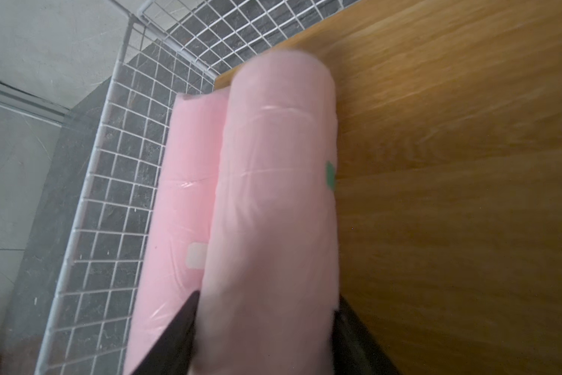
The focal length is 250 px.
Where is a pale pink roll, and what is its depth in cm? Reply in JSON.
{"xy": [270, 286], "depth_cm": 7.4}
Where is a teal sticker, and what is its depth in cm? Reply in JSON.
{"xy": [330, 167], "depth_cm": 9.6}
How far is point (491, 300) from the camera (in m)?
0.079
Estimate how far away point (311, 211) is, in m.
0.083
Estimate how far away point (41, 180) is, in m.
0.568
